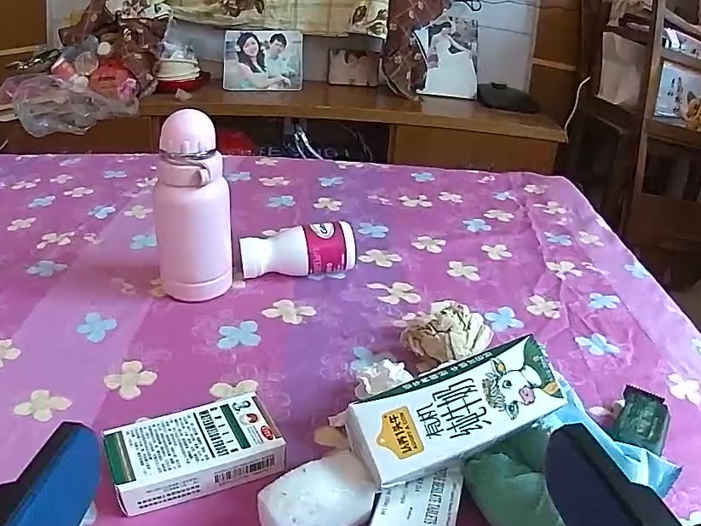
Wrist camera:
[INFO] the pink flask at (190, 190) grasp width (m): 0.066
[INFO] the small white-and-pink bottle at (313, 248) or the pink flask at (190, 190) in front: pink flask
